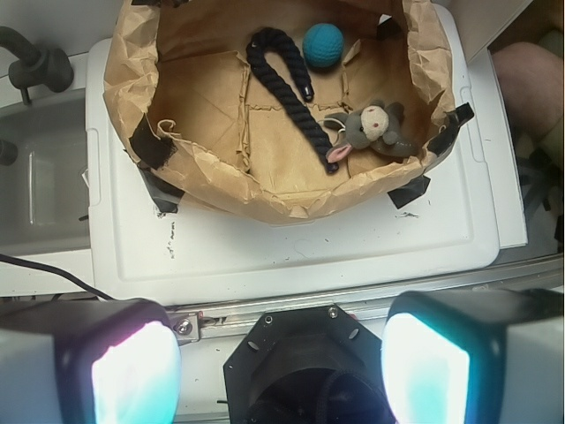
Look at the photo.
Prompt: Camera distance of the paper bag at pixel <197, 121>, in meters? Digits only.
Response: 0.293

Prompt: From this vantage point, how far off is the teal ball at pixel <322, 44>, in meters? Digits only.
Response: 0.271

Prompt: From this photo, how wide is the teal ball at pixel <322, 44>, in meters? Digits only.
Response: 0.038

